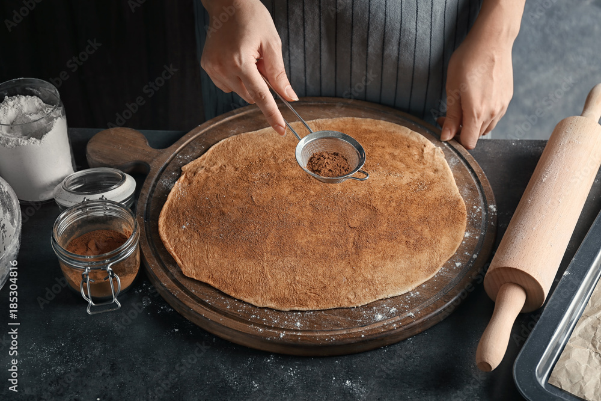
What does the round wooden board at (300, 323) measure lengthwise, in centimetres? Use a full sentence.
The actual length of the round wooden board at (300, 323) is close to 42.3 centimetres.
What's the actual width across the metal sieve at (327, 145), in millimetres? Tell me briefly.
For the metal sieve at (327, 145), the width is 60 millimetres.
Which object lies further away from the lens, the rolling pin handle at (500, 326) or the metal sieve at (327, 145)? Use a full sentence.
In this photo, of the rolling pin handle at (500, 326) and the metal sieve at (327, 145), the more distant one is the metal sieve.
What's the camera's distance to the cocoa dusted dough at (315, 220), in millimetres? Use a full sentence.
The cocoa dusted dough at (315, 220) is at a depth of 860 millimetres.
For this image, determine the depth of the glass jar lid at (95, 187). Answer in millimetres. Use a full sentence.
The camera is separated from the glass jar lid at (95, 187) by 901 millimetres.
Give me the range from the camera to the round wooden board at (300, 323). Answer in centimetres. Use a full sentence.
The distance between the lens and the round wooden board at (300, 323) is 77.7 centimetres.
